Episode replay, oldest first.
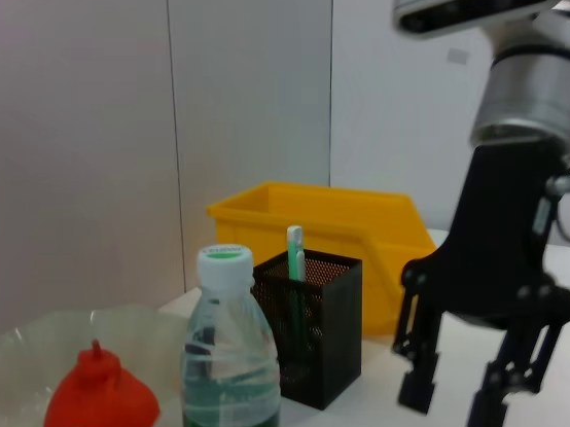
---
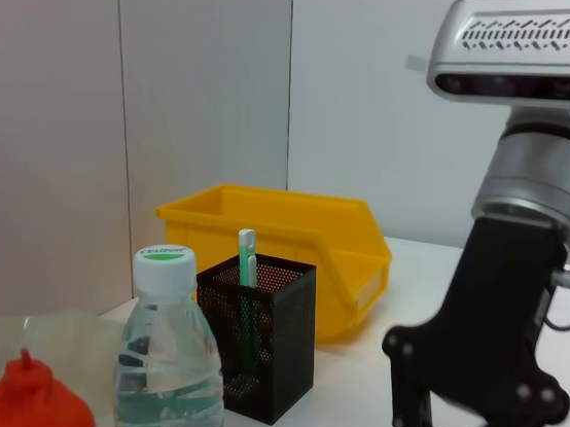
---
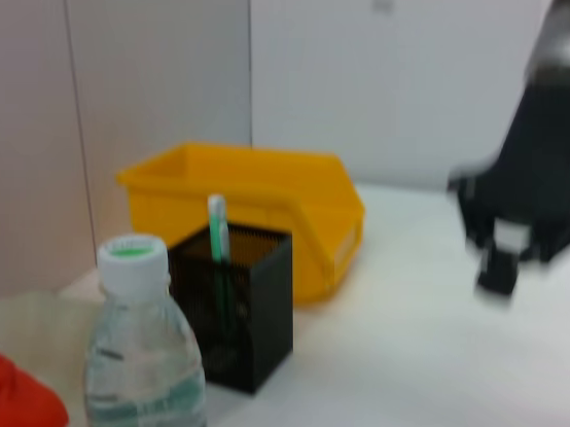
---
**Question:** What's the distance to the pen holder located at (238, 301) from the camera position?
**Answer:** 440 millimetres

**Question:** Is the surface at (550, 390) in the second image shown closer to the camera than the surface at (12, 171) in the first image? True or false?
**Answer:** True

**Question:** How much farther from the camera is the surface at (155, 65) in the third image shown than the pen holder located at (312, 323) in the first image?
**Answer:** 243 millimetres

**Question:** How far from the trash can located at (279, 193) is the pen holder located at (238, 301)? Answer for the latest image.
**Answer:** 135 millimetres

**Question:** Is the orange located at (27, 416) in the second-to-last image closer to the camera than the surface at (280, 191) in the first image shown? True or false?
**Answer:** True

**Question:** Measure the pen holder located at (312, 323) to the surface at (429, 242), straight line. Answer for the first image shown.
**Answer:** 260 millimetres

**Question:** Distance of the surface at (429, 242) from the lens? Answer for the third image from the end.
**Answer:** 709 millimetres

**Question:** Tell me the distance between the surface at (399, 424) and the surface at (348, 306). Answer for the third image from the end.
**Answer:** 100 millimetres

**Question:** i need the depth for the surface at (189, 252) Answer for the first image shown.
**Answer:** 757 millimetres

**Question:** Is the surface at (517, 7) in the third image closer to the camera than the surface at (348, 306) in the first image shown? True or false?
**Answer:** False

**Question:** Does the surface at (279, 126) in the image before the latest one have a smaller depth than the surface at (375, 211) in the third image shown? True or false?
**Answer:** False

